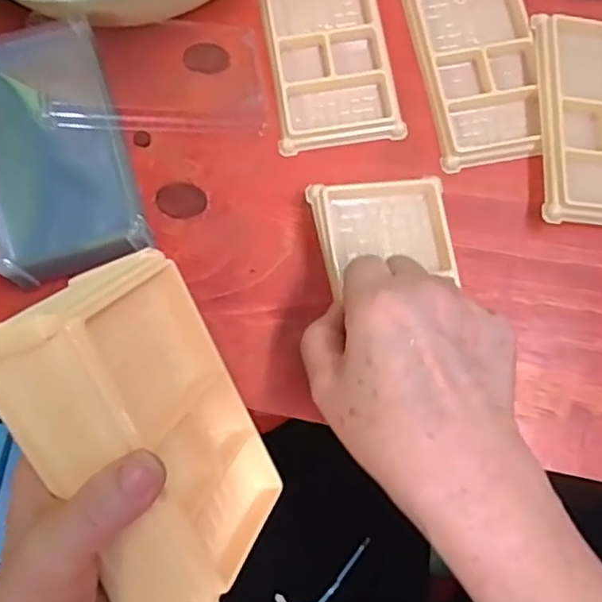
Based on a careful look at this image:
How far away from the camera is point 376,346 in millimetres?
264

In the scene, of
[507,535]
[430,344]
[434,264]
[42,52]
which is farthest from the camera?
[42,52]

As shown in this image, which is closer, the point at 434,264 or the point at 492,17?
the point at 434,264

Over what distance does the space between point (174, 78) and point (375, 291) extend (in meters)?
0.228

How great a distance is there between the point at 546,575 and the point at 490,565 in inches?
0.81

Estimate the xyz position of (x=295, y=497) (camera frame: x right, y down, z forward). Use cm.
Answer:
(-0.4, 14.8, 47.7)

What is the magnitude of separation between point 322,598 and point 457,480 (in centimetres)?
27.7

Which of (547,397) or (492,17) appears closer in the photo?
(547,397)

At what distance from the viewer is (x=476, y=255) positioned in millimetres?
385

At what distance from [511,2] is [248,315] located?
271 mm

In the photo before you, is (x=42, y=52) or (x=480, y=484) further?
(x=42, y=52)

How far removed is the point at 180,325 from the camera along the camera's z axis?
0.279m

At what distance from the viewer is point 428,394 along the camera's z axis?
0.254 m

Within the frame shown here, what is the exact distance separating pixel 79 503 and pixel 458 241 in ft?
0.852

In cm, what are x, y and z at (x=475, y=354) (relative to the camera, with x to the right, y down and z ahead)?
(7.5, 2.3, 27.0)

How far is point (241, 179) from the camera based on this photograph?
0.394 metres

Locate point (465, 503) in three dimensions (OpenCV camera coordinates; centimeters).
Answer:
(6.3, 7.7, 24.2)

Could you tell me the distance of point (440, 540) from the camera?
24.5cm

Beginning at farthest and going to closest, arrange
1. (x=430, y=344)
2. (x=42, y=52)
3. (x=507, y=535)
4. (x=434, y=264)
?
(x=42, y=52) > (x=434, y=264) > (x=430, y=344) > (x=507, y=535)

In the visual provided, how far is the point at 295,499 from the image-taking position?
0.476m

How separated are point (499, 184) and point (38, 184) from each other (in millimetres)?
313

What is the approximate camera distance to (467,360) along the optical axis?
266 mm

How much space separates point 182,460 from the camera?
0.872 feet
